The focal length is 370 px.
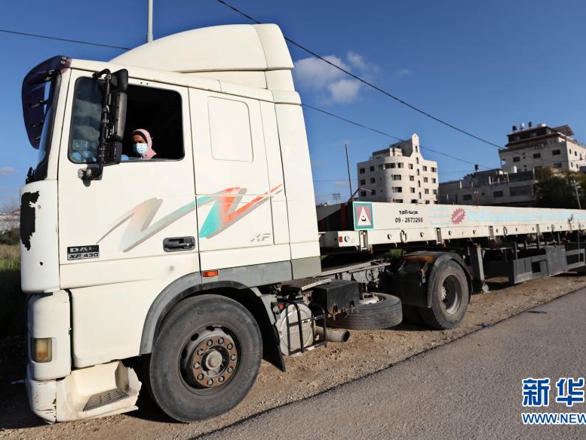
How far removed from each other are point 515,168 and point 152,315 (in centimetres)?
8429

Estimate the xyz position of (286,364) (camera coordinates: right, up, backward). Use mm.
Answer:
(-84, -1830, -4722)

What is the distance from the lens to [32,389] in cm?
273

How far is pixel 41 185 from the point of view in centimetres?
278

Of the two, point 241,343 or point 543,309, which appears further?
point 543,309

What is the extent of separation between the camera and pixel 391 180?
76134 millimetres

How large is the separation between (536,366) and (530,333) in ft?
4.65

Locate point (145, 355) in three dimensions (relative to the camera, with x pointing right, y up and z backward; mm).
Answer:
(-1229, -1124, -3119)

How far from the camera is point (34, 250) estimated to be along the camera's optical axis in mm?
2735

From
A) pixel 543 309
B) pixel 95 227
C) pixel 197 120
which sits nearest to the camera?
pixel 95 227

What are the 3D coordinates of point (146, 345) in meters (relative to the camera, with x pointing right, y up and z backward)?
(-1.17, -1.00, -3.00)

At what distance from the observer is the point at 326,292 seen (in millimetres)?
4293

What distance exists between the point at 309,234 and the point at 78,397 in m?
2.47

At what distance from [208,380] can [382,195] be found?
75.4m

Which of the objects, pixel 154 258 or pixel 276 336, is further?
pixel 276 336

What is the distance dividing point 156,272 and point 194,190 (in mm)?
775

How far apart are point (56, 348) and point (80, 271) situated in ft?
1.83

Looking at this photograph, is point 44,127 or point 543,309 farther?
point 543,309

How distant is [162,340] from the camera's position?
311 cm

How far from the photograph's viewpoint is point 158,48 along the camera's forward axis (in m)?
3.77

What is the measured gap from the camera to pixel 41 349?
2690mm

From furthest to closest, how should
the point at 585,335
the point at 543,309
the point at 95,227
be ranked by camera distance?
the point at 543,309 > the point at 585,335 > the point at 95,227

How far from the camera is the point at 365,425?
309cm
